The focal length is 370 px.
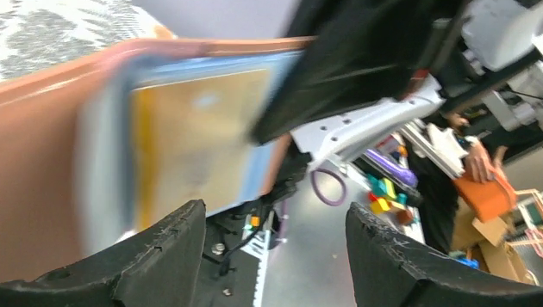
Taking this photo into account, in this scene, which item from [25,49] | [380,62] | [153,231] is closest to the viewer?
[153,231]

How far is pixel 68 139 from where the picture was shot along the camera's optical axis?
117 mm

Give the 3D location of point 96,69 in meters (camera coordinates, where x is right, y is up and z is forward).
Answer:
(-0.051, 0.024, 0.109)

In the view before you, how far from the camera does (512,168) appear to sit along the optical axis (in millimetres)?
3889

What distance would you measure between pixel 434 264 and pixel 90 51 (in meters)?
0.541

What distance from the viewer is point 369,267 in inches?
4.19

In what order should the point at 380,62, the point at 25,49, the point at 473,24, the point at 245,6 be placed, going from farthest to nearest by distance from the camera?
the point at 245,6, the point at 25,49, the point at 473,24, the point at 380,62

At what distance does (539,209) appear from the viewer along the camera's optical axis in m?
3.527

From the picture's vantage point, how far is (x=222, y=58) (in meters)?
0.134

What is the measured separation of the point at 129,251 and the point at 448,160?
137.6 cm

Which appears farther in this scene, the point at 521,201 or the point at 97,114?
the point at 521,201

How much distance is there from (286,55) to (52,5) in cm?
49.7

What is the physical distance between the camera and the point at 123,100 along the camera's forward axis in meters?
0.122

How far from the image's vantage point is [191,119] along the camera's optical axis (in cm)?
14.5

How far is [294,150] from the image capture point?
1.428 ft

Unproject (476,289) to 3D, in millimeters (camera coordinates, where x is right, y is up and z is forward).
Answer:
(35, -23, 61)

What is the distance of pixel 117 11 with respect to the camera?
0.595 metres

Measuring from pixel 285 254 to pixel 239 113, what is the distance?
1.392ft

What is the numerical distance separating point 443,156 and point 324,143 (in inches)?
39.66

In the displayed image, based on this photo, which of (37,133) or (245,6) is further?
(245,6)

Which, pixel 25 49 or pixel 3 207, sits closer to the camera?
pixel 3 207

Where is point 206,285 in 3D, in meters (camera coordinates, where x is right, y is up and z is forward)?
(-0.076, -0.154, 0.429)

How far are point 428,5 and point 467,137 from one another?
4.277ft
